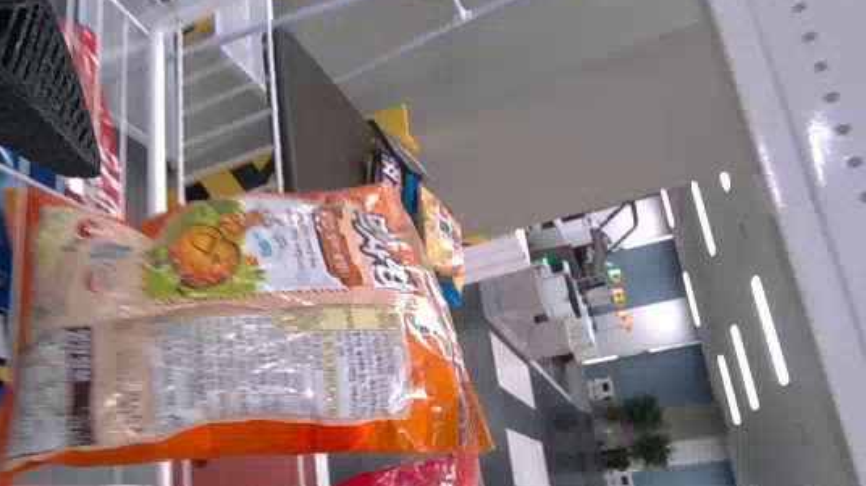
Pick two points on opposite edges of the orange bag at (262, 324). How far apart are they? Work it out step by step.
True size ≈ 20.8 cm
Edge pixels: (17, 349), (446, 306)
Apparent size = √((446 - 17)² + (349 - 306)²) = 431 px
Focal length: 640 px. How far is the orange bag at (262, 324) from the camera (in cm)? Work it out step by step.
Depth = focal length × true size / apparent size = 640 × 20.8 / 431 = 30.9 cm
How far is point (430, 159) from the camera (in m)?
1.769
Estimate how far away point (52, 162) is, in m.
0.155
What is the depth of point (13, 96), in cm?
12.5
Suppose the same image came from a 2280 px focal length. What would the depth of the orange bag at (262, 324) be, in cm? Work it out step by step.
Depth = focal length × true size / apparent size = 2280 × 20.8 / 431 = 110.0 cm
